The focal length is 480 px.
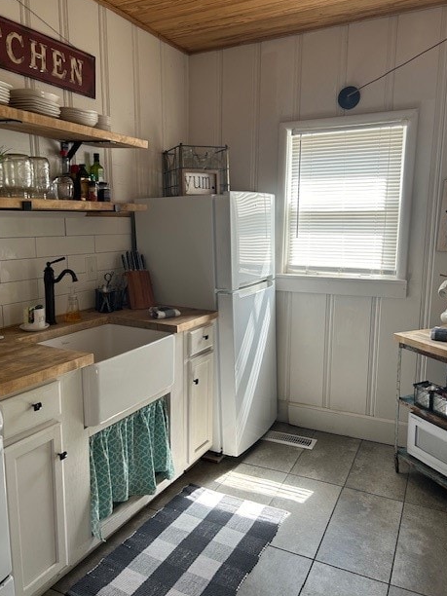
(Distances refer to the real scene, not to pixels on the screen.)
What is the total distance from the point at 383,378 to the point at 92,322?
1.89 m

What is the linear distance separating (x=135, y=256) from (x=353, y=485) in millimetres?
1852

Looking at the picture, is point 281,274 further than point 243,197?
Yes

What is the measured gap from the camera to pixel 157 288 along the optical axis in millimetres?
3016

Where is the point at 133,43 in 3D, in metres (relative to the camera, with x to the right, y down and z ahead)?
(-0.55, -1.55, 2.92)

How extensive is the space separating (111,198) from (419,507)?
7.94ft

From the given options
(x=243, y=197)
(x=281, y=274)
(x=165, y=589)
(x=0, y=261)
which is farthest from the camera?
(x=281, y=274)

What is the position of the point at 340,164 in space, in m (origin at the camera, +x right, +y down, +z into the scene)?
(0.75, -0.86, 3.08)

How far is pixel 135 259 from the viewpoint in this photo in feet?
9.75

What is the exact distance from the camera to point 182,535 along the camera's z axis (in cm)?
225

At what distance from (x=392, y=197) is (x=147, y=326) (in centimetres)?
170

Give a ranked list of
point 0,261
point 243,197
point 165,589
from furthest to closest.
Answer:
point 243,197 > point 0,261 > point 165,589

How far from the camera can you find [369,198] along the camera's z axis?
3026mm

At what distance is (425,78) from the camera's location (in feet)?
9.14

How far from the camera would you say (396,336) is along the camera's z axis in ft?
8.73

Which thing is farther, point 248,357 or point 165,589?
point 248,357

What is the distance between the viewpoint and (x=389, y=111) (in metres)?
2.87

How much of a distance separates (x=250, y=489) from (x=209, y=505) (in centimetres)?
28

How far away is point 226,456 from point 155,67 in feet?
8.33

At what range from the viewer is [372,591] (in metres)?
1.91

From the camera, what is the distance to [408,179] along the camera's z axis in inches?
113

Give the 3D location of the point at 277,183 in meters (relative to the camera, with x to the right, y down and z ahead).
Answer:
(0.36, -0.78, 3.26)

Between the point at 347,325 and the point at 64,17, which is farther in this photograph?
the point at 347,325
